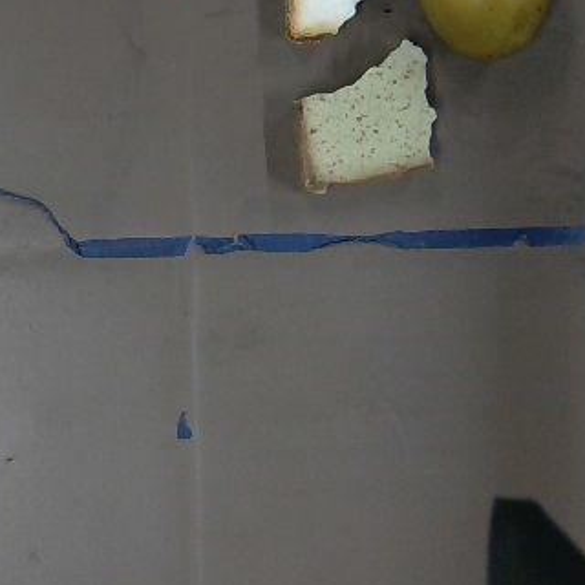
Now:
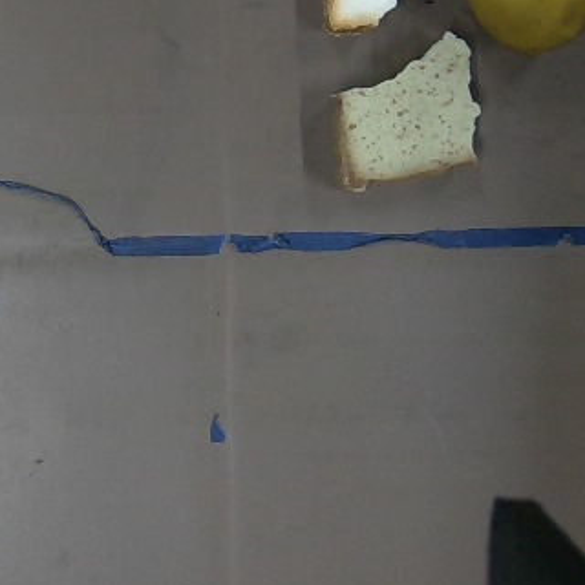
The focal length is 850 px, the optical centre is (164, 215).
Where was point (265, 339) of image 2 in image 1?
[231, 338]
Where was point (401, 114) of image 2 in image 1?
[360, 119]
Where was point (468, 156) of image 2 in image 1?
[425, 159]
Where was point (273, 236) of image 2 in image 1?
[237, 238]
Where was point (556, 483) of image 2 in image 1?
[515, 478]
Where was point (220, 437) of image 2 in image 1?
[187, 435]
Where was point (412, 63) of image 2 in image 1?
[370, 69]
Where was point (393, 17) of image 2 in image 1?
[352, 25]
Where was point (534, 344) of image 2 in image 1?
[492, 342]
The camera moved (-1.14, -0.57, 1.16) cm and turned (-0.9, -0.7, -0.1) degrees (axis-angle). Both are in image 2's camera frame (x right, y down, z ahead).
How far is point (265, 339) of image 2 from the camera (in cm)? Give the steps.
In image 1: (231, 338)
Lens distortion: small
With the camera's turn undone = (231, 338) rotated by (0.9, 0.7, 0.1) degrees = (241, 325)
Disparity in x = 241 - 265 = -24 px
Pixels from centre = 241 - 164 = 77 px
Depth = (focal length · move right - pixels from centre · move ahead) / disparity = (850 · (-1.14) - 77 · 1.16) / (-24) = (-969 - 89.32) / (-24) = -1058.32 / (-24) = 44.1 cm
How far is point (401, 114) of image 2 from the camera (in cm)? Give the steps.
In image 1: (360, 119)
Lens distortion: small
With the camera's turn undone = (360, 119) rotated by (0.9, 0.7, 0.1) degrees = (372, 106)
Disparity in x = 372 - 401 = -29 px
Pixels from centre = 372 - 164 = 208 px
Depth = (focal length · move right - pixels from centre · move ahead) / disparity = (850 · (-1.14) - 208 · 1.16) / (-29) = (-969 - 241.28) / (-29) = -1210.28 / (-29) = 41.7 cm
